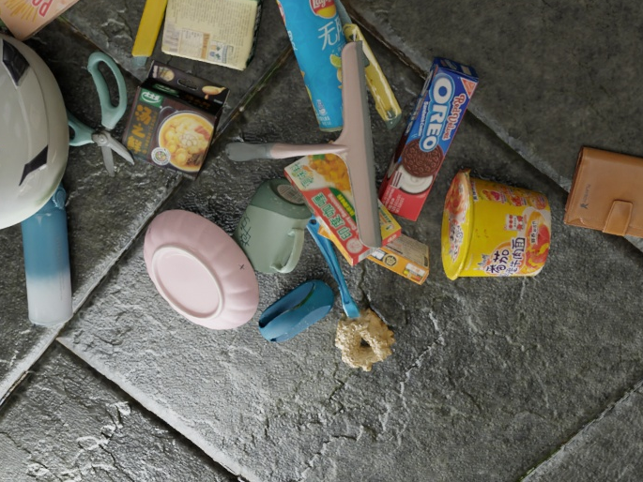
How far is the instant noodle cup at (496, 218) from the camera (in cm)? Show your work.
Edge pixels: (441, 224), (551, 224)
Actual size across the view ~ 14.0 cm
Size in the image = 551 - 441 = 110 px
Focal length ~ 860 px
Depth = focal length * actual size / size in the image = 860 * 14.0 / 110 = 109.5 cm
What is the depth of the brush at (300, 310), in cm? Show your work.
Edge pixels: (261, 335), (331, 287)
Actual size across the view ~ 11.7 cm
Size in the image = sqrt((331 - 261)**2 + (335 - 287)**2) = 85 px
Depth = focal length * actual size / size in the image = 860 * 11.7 / 85 = 118.4 cm
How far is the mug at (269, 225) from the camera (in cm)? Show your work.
Edge pixels: (273, 178), (273, 273)
Actual size across the view ~ 12.7 cm
Size in the image = 273 - 178 = 95 px
Depth = focal length * actual size / size in the image = 860 * 12.7 / 95 = 115.0 cm
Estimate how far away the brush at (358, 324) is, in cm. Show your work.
Edge pixels: (307, 226), (391, 351)
Actual size across the view ~ 21.2 cm
Size in the image = sqrt((391 - 307)**2 + (351 - 226)**2) = 151 px
Depth = focal length * actual size / size in the image = 860 * 21.2 / 151 = 120.7 cm
